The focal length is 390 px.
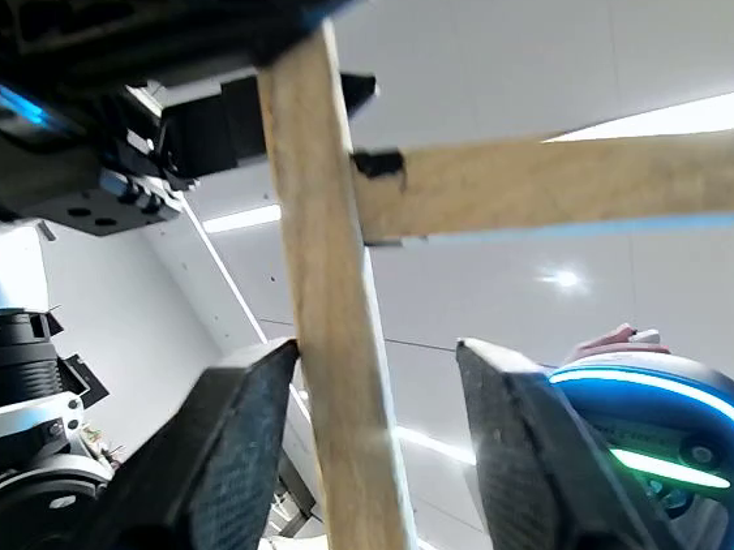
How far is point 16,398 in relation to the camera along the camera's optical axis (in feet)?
0.65

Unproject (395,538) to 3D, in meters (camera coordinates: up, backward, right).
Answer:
(-0.066, -0.093, 0.007)

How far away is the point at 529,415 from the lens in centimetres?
6.4

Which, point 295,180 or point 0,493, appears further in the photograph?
point 0,493

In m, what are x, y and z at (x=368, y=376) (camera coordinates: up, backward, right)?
(-0.024, -0.092, 0.000)

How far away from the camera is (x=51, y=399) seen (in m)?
0.21

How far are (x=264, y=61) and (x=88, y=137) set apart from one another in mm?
61

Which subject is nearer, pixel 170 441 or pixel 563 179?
pixel 170 441

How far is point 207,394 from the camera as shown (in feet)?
0.22

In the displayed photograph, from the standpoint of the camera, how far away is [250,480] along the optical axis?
0.222ft

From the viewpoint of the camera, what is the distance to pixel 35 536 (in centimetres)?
16.8

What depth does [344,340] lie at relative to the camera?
0.09m

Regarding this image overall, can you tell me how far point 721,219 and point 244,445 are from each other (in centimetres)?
10.7

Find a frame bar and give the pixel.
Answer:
(329,362)

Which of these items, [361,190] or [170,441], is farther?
[361,190]

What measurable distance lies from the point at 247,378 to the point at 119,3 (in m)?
0.08

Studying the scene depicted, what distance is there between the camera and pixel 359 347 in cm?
9.2
